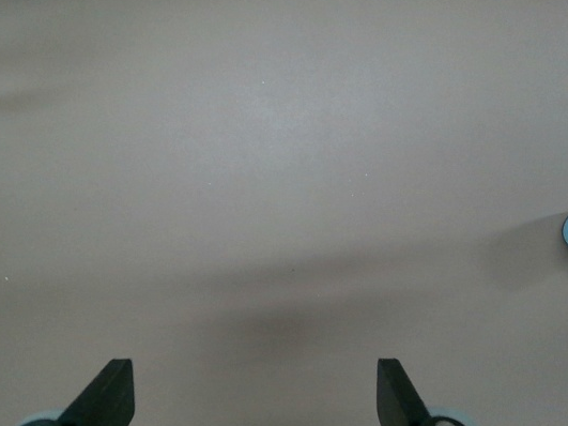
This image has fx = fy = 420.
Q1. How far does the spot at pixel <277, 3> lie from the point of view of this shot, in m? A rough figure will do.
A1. Approximately 0.51 m.

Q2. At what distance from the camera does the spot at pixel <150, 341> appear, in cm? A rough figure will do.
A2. Approximately 57 cm.

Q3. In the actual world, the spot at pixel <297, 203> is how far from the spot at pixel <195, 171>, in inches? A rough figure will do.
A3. Approximately 6 in.

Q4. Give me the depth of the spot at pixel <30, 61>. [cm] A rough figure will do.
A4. Approximately 53 cm.

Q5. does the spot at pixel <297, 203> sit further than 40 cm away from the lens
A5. Yep.

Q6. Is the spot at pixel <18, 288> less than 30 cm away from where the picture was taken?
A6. Nope.

